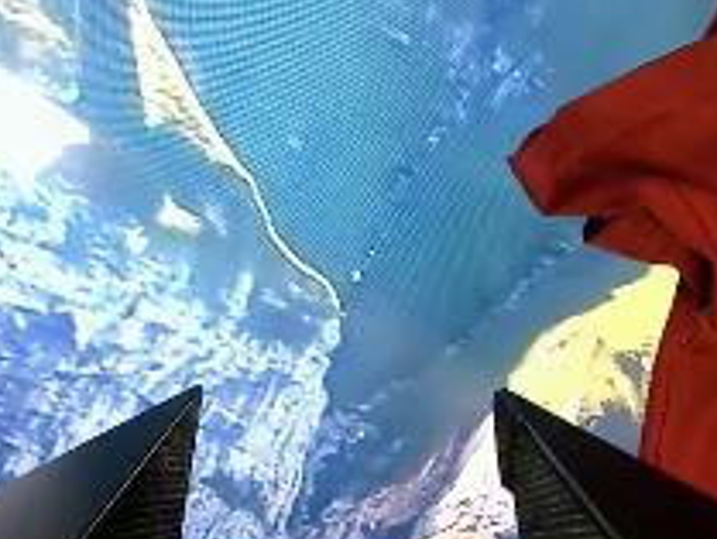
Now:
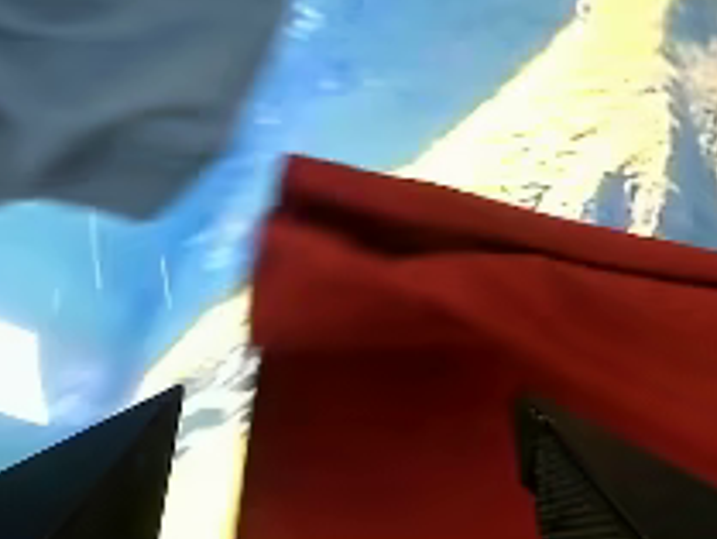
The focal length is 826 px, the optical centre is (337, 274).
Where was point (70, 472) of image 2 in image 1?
on the gripper
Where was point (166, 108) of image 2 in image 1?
out of view
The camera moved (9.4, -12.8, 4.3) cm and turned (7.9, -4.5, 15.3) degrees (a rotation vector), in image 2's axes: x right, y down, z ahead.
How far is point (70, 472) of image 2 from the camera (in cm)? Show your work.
Same point in image 1: it moves with the camera, so can't triangulate
Depth by eye ~ 8.6 cm
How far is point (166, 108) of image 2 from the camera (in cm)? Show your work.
Same point in image 1: out of view, so can't triangulate
Depth by eye ~ 23.5 cm
